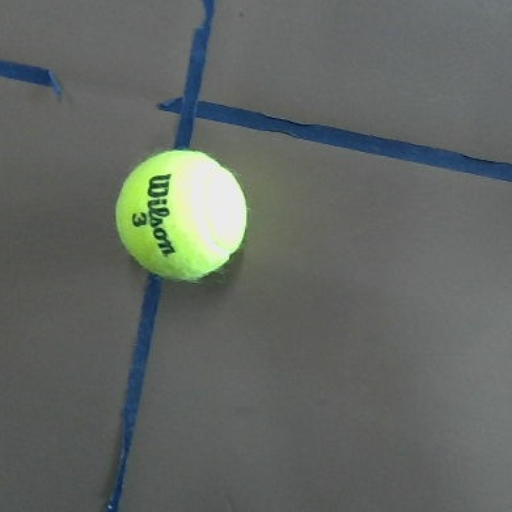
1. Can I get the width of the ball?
Roughly 0.067 metres.
